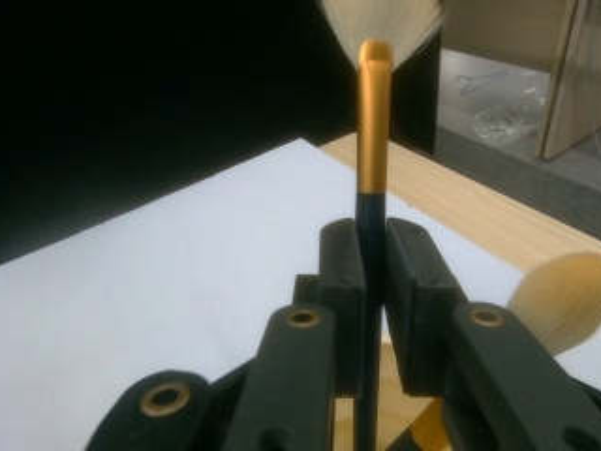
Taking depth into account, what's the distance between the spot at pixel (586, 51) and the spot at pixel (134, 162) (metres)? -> Around 1.323m.
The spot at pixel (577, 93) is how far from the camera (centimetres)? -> Roughly 132.6cm from the viewpoint.
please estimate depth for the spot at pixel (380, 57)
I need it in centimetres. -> Roughly 7.7cm from the viewpoint.
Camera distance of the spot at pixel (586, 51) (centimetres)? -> 118.0cm or so.
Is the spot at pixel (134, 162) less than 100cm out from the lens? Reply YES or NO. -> YES.
